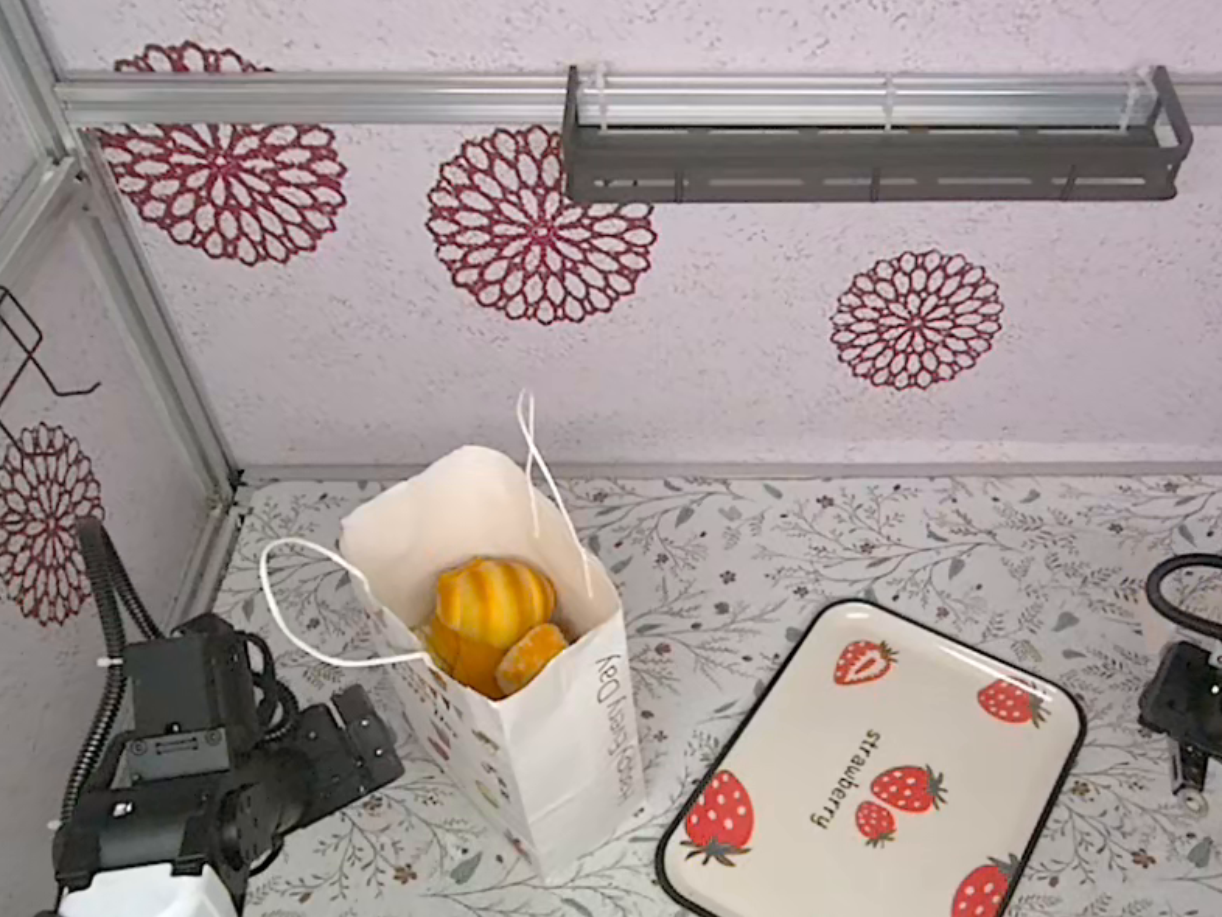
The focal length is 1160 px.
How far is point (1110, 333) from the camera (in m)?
1.157
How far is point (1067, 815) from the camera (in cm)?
98.7
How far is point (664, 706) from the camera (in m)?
1.063
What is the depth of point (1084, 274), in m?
1.107
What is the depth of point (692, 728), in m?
1.045
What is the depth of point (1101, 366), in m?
1.191
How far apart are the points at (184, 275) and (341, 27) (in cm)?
31.2
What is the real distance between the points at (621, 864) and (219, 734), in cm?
42.6
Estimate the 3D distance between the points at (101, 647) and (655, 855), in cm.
47.6
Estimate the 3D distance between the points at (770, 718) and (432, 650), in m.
0.307
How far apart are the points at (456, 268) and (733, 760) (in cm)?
52.9
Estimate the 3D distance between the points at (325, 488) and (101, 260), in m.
0.302
